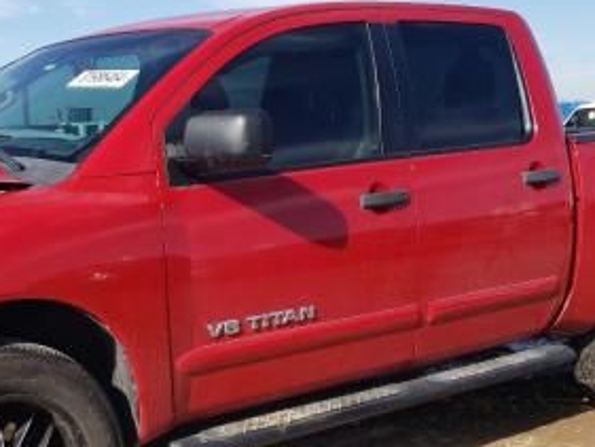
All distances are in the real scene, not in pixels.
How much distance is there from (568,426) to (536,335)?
56 cm

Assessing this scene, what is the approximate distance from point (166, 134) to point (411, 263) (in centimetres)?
118

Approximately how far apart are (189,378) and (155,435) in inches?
8.9

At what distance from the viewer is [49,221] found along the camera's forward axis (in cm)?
325

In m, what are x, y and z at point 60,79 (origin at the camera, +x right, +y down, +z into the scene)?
(-0.92, -0.56, 4.14)

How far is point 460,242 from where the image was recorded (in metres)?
4.43

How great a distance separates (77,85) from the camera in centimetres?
398

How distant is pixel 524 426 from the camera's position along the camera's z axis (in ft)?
17.4

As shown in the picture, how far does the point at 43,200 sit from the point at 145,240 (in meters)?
0.36

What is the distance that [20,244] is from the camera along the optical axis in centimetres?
316

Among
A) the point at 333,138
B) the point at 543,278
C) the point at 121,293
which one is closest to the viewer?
the point at 121,293

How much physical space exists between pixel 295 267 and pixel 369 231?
386 mm

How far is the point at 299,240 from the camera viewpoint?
3848 mm

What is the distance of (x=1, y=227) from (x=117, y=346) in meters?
0.58

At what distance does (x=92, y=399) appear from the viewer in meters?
3.29

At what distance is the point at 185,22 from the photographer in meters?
4.23

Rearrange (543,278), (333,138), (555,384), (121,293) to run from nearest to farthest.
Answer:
(121,293), (333,138), (543,278), (555,384)

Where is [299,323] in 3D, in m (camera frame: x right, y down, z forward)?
(0.01, 0.36, 3.88)

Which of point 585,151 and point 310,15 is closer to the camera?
point 310,15

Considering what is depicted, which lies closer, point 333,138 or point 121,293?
point 121,293

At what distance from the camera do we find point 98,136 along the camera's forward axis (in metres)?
3.55

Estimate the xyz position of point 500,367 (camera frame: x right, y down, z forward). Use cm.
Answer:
(87, 62, 468)

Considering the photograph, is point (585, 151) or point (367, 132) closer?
point (367, 132)
